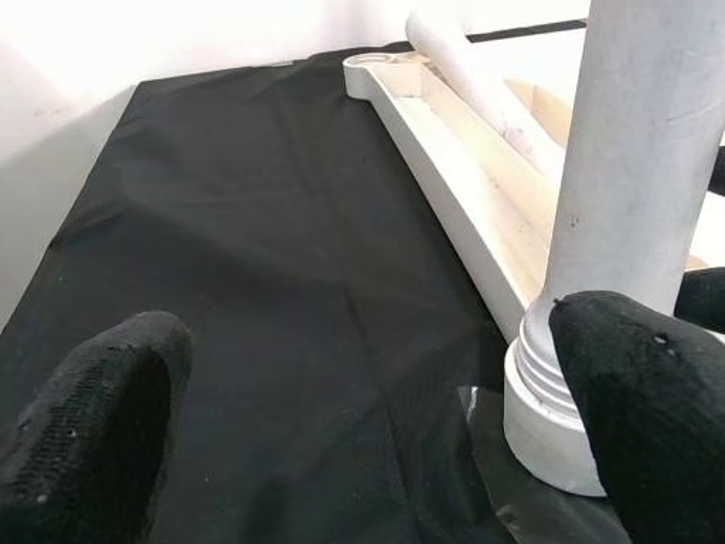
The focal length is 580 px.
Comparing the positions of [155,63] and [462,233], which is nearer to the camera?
[462,233]

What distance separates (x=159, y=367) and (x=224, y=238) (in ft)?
0.993

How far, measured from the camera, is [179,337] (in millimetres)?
96

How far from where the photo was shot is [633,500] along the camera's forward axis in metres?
0.078

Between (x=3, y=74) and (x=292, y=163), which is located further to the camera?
(x=3, y=74)

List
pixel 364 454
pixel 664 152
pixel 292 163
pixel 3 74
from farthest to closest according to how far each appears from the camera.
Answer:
1. pixel 3 74
2. pixel 292 163
3. pixel 364 454
4. pixel 664 152

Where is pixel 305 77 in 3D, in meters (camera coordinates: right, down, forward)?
(-0.067, -0.226, 0.663)

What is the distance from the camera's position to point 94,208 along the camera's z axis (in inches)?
16.72

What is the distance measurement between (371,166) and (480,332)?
0.208m

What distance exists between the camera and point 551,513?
0.208m

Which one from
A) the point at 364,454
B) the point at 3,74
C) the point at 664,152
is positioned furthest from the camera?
the point at 3,74

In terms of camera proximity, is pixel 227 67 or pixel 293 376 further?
pixel 227 67

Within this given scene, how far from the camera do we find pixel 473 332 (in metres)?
0.288

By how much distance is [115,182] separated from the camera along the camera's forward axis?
0.464 metres

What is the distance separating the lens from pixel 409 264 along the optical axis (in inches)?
13.22

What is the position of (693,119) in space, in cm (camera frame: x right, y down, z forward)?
(7.8, -3.6, 13.8)

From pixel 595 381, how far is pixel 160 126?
22.28 inches

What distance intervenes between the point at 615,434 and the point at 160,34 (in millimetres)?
700

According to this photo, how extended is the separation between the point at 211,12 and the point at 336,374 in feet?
1.769

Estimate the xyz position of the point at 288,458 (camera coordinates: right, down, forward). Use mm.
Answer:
(-31, 77, 236)

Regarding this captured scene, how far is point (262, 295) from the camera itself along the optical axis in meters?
0.324

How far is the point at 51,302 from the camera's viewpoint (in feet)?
1.086

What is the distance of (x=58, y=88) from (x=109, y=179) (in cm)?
29.5
